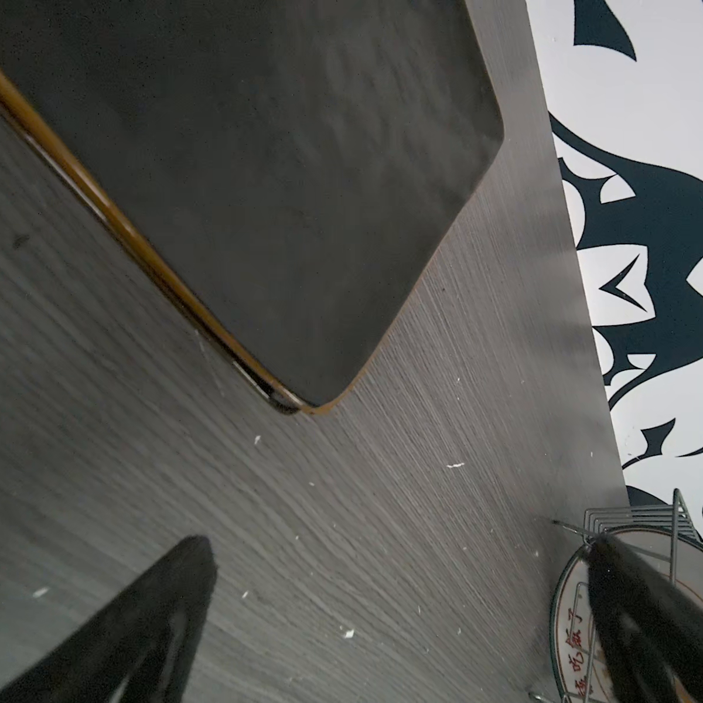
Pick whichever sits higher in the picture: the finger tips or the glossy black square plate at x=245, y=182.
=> the glossy black square plate at x=245, y=182
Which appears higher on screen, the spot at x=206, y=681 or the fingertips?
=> the fingertips
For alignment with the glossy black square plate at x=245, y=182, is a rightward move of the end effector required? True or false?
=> false
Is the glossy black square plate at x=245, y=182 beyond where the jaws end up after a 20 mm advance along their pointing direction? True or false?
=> true
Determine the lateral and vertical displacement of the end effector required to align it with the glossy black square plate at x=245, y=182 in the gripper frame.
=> left by 42 mm and up by 74 mm
